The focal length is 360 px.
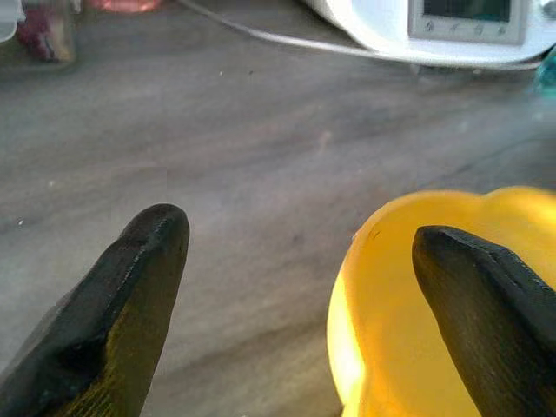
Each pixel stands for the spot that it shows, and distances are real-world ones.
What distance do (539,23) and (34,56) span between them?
1.330ft

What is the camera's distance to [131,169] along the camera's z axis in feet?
0.653

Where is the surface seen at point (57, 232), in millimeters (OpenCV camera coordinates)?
(-106, 12, 168)

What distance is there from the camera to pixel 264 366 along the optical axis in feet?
0.463

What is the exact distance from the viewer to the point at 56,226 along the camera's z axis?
170 mm

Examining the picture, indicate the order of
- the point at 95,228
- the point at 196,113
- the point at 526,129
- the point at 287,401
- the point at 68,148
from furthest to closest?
the point at 526,129
the point at 196,113
the point at 68,148
the point at 95,228
the point at 287,401

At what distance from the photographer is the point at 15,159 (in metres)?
0.193

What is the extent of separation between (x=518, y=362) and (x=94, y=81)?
0.912ft

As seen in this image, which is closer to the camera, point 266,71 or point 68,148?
point 68,148

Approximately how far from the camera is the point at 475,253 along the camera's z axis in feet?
0.252

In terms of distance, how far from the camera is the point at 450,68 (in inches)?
13.17

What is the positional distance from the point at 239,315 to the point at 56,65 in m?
0.215

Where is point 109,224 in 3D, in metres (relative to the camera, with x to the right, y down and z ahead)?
(-0.085, 0.009, 0.174)

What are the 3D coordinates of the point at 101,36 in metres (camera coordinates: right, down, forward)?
(-0.144, -0.138, 0.283)

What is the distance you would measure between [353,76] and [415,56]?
0.053 meters

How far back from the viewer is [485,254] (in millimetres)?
76

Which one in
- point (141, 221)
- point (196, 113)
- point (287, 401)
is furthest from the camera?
point (196, 113)

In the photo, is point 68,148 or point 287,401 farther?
point 68,148

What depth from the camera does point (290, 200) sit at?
7.89 inches

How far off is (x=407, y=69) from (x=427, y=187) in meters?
0.150

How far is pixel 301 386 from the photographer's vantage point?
0.138 meters

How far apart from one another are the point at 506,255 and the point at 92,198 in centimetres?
18.2

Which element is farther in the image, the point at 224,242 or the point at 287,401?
the point at 224,242
